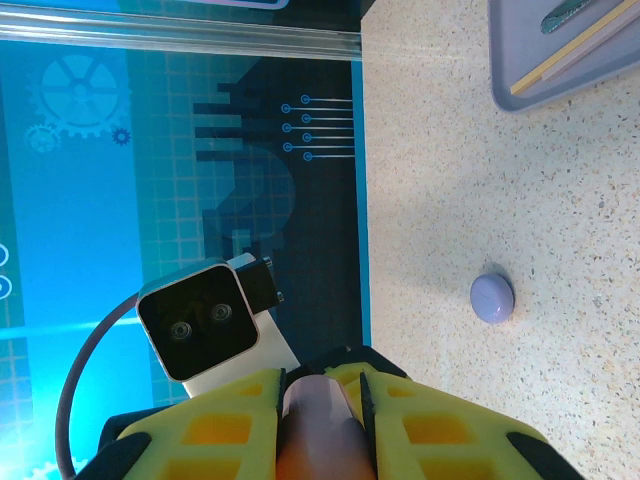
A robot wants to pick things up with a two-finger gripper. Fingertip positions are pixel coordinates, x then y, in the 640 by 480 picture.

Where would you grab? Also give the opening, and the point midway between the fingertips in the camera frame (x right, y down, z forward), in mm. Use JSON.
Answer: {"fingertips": [[491, 262], [503, 333]], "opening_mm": 70, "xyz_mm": [174, 53, 386]}

